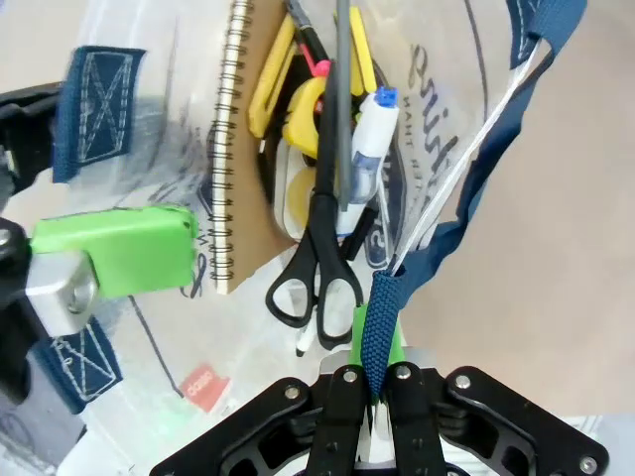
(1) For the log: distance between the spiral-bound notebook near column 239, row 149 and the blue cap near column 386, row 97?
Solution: 8.9 cm
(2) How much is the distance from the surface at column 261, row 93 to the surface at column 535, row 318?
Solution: 32.7 cm
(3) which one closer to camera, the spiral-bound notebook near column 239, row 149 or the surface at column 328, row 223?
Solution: The spiral-bound notebook near column 239, row 149
